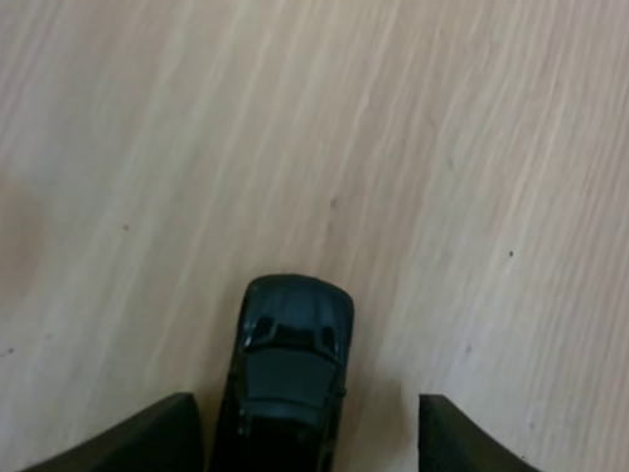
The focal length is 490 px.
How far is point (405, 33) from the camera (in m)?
0.142
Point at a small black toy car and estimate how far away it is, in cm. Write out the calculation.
Location: (282, 404)
Edge pixels: (219, 416), (336, 439)
Size in the image = √((336 - 219)² + (439 - 416)²) = 119 px
Real size ≈ 2.7 cm
Depth = focal length · real size / size in the image = 490 · 2.7 / 119 = 11.1 cm
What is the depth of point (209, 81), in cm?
13.2
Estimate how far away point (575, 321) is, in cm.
14.4
